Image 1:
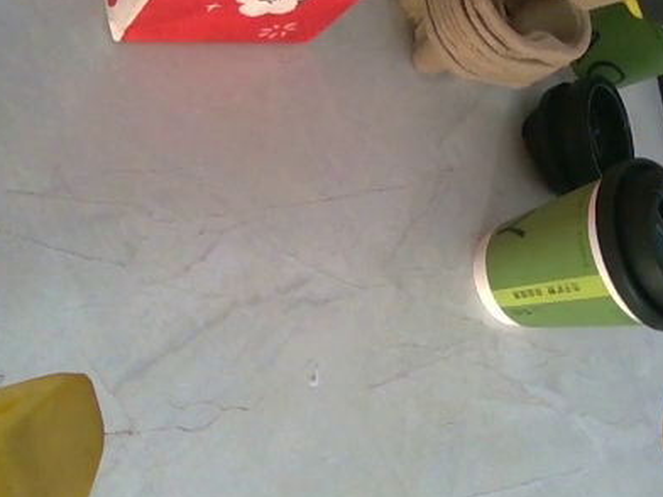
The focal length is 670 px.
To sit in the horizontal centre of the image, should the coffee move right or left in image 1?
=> left
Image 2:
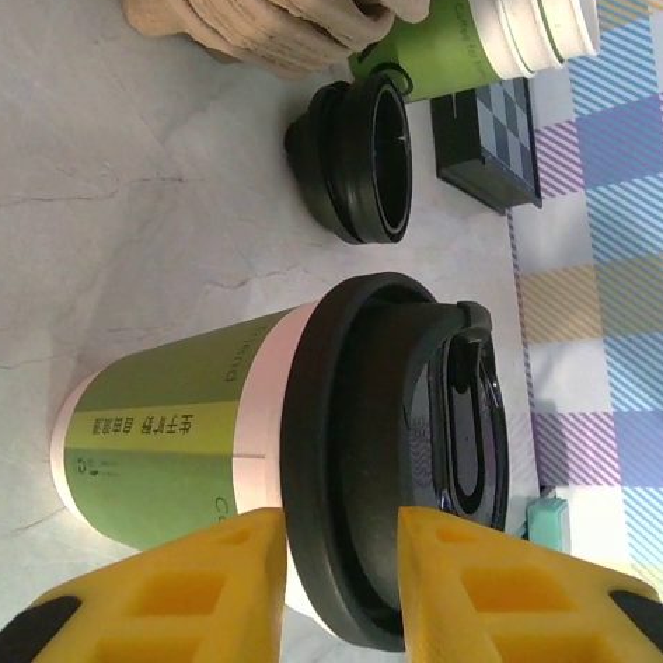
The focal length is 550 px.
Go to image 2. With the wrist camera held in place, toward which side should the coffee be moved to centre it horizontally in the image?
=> right
